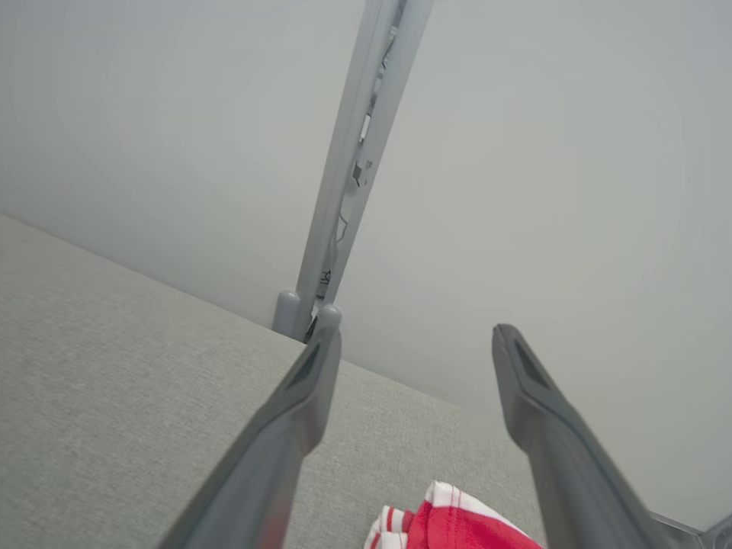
Relative to the camera, is the surface at (x=258, y=454) farther off than the surface at (x=79, y=463)? Yes or no?

No.

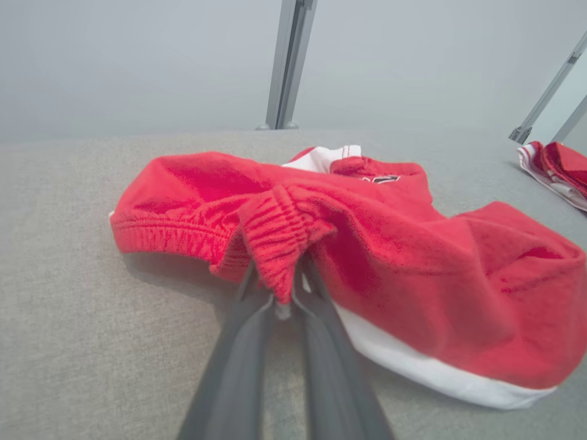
Relative to the camera, is the surface at (x=554, y=131) farther off than the surface at (x=211, y=62)? Yes or no?

Yes.

